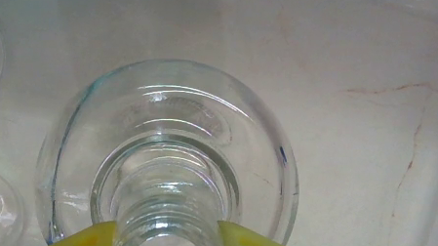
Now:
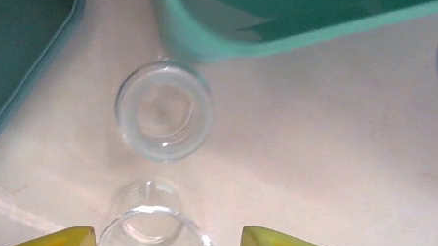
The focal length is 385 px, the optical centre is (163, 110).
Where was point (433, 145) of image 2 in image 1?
[357, 47]
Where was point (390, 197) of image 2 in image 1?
[308, 129]
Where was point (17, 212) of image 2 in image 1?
out of view
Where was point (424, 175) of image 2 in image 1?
[351, 90]
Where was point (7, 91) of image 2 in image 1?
out of view
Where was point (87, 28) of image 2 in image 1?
out of view
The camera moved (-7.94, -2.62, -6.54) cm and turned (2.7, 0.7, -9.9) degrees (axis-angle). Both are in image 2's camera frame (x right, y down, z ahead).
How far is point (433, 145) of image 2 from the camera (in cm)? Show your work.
Same point in image 1: (357, 47)
Lens distortion: small
Corrected for the turn = (357, 47) rotated by (-2.7, -0.7, 9.9) degrees = (357, 99)
Parallax in x = 357 - 433 = -76 px
Pixels from centre = 357 - 163 = 194 px
Depth = (focal length × move right - pixels from centre × move ahead) / parallax = (385 × (-7.94) - 194 × (-6.54)) / (-76) = (-3056.9 - (-1268.76)) / (-76) = -1788.14 / (-76) = 23.5 cm
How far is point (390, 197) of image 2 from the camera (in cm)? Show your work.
Same point in image 1: (308, 129)
Lens distortion: small
Corrected for the turn = (308, 129) rotated by (-2.7, -0.7, 9.9) degrees = (296, 171)
Parallax in x = 296 - 390 = -94 px
Pixels from centre = 296 - 163 = 133 px
Depth = (focal length × move right - pixels from centre × move ahead) / parallax = (385 × (-7.94) - 133 × (-6.54)) / (-94) = (-3056.9 - (-869.82)) / (-94) = -2187.08 / (-94) = 23.3 cm
